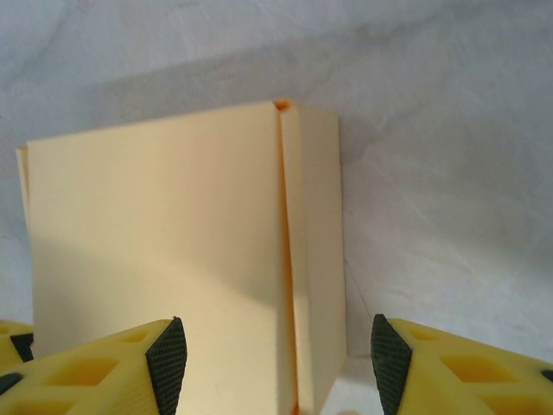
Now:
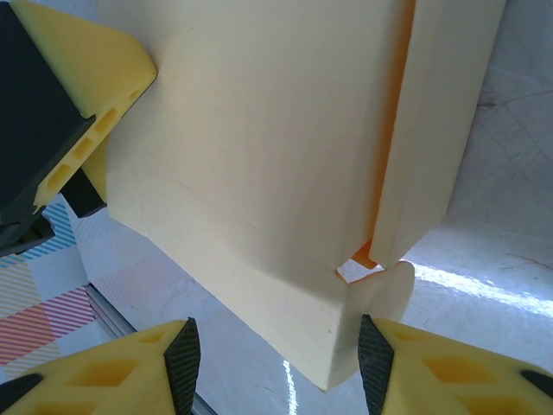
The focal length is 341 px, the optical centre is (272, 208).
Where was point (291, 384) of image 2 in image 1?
out of view
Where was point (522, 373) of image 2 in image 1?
on the gripper
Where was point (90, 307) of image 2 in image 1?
out of view
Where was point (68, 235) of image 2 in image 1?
out of view
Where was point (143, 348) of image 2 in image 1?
on the gripper
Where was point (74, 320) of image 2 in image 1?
out of view
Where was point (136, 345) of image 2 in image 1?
on the gripper
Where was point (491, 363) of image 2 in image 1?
on the gripper
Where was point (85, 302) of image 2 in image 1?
out of view
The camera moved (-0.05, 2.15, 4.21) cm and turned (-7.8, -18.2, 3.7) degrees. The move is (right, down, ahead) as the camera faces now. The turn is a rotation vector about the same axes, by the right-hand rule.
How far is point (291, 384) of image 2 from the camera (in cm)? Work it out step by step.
Match in image 1: out of view, so can't triangulate
Estimated depth ~ 21.0 cm
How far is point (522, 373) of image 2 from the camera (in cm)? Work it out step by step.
Match in image 1: it moves with the camera, so can't triangulate
Estimated depth ~ 6.0 cm
